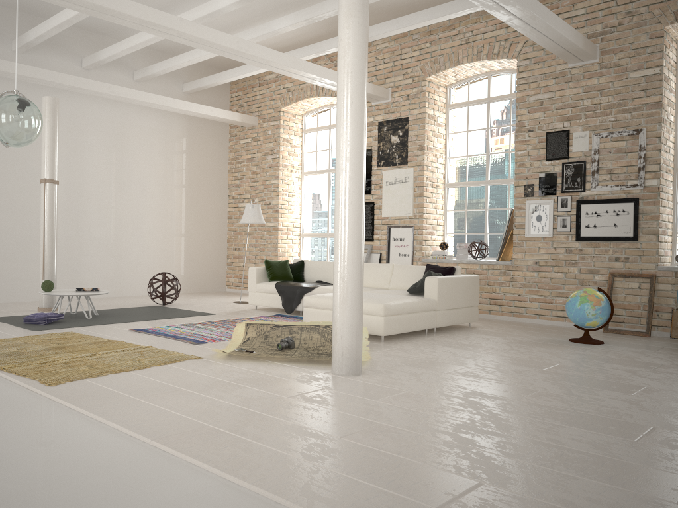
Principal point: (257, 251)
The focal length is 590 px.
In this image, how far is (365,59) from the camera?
15.1ft

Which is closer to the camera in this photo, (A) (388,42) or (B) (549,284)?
(B) (549,284)

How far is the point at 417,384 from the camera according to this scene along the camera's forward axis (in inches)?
172

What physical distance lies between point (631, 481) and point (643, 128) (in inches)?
241

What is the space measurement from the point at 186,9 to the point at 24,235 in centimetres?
454

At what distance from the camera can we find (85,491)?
243 cm

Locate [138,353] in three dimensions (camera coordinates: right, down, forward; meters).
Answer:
(-1.08, 0.93, 5.35)

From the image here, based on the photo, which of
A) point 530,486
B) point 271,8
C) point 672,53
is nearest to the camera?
point 530,486

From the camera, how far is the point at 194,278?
1228 centimetres

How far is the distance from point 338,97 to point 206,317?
4.34 meters

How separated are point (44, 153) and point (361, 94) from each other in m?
5.54

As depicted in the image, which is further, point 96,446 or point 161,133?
point 161,133

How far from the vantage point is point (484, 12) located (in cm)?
872

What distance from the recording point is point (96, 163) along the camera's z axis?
10.7 m

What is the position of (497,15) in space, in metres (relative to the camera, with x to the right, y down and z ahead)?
(2.54, -2.50, 6.26)

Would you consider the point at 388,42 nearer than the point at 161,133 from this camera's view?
Yes

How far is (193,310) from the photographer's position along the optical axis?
8972 mm

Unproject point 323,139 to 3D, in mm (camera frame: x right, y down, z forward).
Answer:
(1318, -2241, 11827)

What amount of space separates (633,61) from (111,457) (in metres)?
7.76

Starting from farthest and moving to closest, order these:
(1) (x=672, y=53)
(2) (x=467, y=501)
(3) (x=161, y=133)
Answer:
(3) (x=161, y=133), (1) (x=672, y=53), (2) (x=467, y=501)

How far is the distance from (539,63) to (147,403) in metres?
7.30

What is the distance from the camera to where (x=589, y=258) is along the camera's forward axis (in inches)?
302

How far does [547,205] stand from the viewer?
8.04 metres
